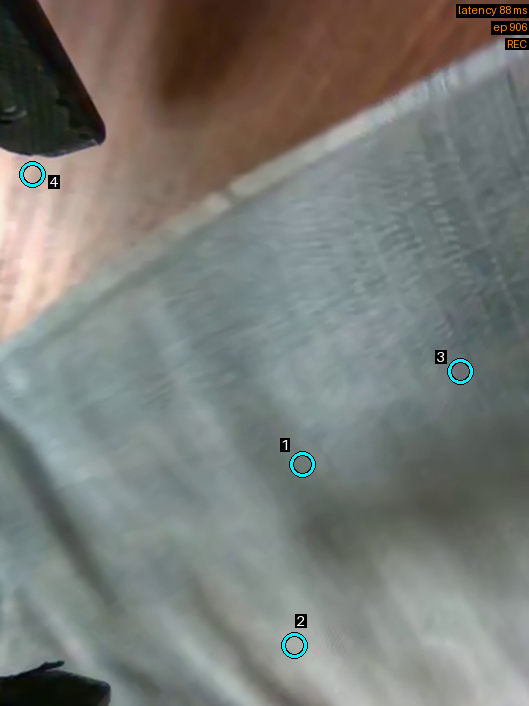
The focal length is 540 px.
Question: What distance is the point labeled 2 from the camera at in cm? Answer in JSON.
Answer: {"value_cm": 18.0}

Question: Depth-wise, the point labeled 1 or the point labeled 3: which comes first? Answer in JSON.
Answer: {"value": "point labeled 3"}

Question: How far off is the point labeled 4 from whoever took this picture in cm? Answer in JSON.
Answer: {"value_cm": 12.6}

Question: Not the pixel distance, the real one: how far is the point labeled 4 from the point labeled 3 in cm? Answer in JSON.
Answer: {"value_cm": 10.5}

